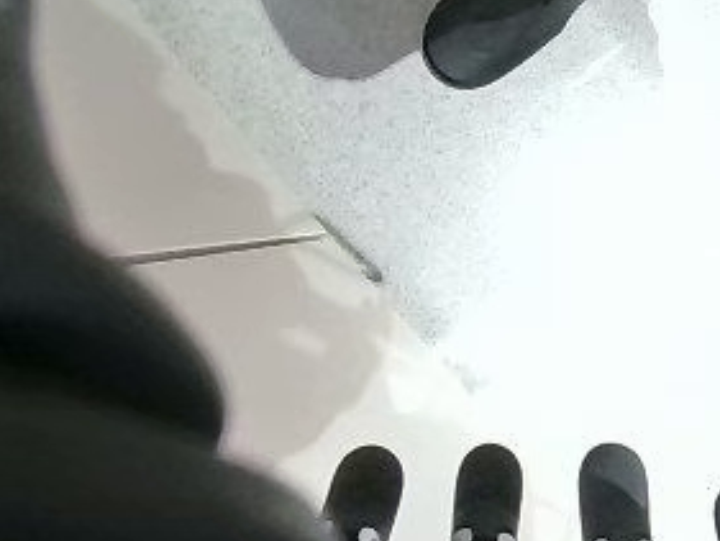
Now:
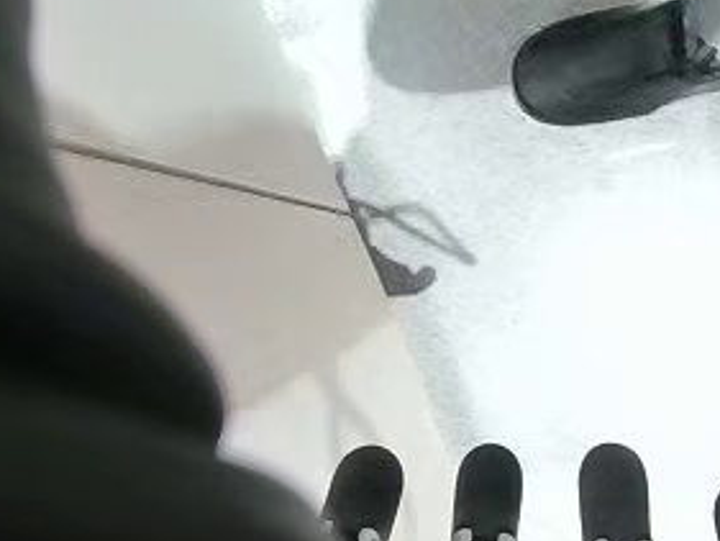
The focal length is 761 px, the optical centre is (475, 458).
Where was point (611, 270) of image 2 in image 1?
[571, 205]
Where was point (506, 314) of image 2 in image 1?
[490, 276]
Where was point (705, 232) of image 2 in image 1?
[645, 141]
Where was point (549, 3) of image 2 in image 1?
out of view
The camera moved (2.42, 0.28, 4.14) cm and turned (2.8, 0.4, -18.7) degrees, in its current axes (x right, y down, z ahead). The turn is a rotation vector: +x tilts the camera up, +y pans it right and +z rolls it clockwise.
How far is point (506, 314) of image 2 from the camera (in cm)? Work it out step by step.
Match in image 1: (490, 276)
Lens distortion: small
Corrected for the turn = (490, 276) rotated by (-2.8, -0.4, 18.7) degrees = (536, 328)
Disparity in x = 536 - 506 = 30 px
Pixels from centre = 536 - 475 = 61 px
Depth = (focal length * move right - pixels from centre * move ahead) / disparity = (761 * 2.42 - 61 * 4.14) / 30 = (1841.62 - 252.54) / 30 = 1589.08 / 30 = 53.0 cm
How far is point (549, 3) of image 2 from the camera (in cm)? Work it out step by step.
Match in image 1: out of view, so can't triangulate
Depth by eye: about 49.1 cm
